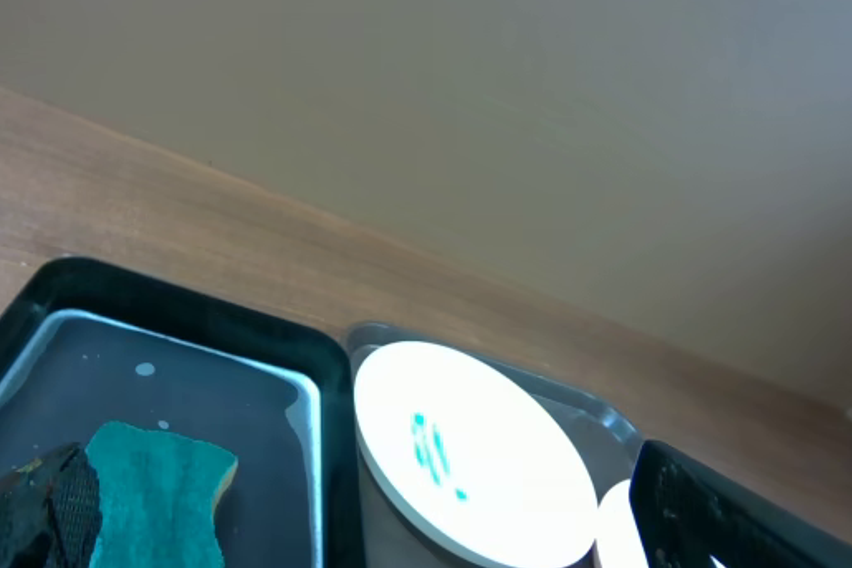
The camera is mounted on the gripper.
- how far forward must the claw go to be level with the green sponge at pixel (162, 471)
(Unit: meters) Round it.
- Approximately 0.10 m.
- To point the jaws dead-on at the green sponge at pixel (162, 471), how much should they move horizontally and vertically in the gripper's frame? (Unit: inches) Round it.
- Move the gripper 3 in left and 4 in down.
